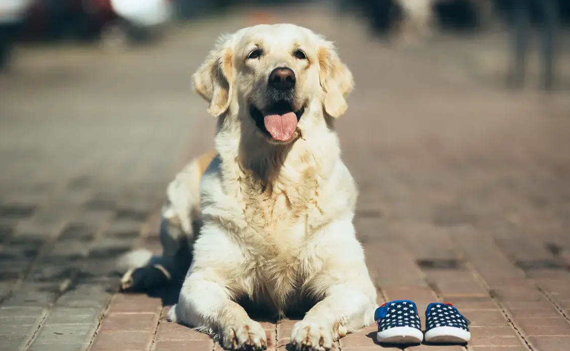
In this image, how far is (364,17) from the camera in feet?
107

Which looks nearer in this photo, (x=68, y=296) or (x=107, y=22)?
(x=68, y=296)

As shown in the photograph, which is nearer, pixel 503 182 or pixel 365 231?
pixel 365 231

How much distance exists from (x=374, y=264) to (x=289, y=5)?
152 feet

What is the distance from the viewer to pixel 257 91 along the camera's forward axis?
14.3ft

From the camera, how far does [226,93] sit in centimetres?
456

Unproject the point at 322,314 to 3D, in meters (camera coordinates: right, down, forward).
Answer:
(0.17, 0.64, 3.88)

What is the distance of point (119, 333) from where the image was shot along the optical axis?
4.07 metres

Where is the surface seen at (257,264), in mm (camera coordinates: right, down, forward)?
(-139, 450, 4288)

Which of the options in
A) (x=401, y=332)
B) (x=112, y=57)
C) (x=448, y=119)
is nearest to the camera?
(x=401, y=332)

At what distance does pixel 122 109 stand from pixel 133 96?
1.31 m

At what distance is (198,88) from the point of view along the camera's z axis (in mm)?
4729

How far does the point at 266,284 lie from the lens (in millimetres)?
4315

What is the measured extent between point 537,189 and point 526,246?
2.01 metres

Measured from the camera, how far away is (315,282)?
427 cm

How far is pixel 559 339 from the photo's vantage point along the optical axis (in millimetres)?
3922

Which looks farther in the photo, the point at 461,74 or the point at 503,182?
the point at 461,74

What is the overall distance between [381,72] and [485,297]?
43.9 ft

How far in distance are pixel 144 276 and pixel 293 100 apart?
140 centimetres

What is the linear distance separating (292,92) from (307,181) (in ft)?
1.58

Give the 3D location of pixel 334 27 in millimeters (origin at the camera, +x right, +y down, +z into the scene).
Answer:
(1890, -5680, 32414)

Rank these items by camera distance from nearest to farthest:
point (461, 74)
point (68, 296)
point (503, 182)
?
1. point (68, 296)
2. point (503, 182)
3. point (461, 74)

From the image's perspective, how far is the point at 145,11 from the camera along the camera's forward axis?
25.5 m
